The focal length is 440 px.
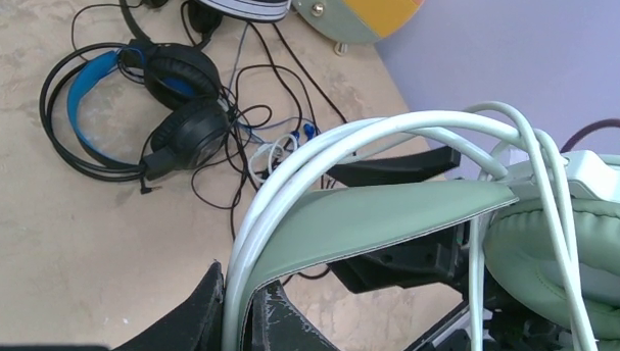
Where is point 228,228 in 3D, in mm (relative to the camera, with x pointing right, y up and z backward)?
(-113, -72, -592)

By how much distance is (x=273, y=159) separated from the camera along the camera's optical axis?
0.67 meters

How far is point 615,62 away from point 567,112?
0.09 meters

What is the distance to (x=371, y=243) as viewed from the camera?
5.00 inches

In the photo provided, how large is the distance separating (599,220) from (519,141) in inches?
1.67

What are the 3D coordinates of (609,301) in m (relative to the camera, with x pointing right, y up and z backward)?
(0.132, -0.056, -0.203)

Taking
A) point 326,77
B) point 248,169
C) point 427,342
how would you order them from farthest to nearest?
point 326,77 → point 427,342 → point 248,169

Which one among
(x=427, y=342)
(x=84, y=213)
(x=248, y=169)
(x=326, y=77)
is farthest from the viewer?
(x=326, y=77)

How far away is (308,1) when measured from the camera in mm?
757

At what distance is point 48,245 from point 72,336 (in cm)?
10.5

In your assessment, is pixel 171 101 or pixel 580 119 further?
pixel 580 119

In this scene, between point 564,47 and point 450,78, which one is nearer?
point 564,47

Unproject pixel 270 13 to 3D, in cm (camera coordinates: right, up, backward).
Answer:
(-5.7, 22.1, -61.0)

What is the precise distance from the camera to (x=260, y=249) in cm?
12.1

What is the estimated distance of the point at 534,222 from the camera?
18.3 cm

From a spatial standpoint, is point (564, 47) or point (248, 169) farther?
point (564, 47)

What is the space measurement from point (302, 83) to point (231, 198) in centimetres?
25.8

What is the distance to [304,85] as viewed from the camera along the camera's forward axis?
759 millimetres

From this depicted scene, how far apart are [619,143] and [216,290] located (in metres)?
0.74

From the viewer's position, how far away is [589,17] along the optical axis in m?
0.66

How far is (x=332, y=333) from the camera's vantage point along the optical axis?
617mm

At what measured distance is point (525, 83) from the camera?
2.462 ft
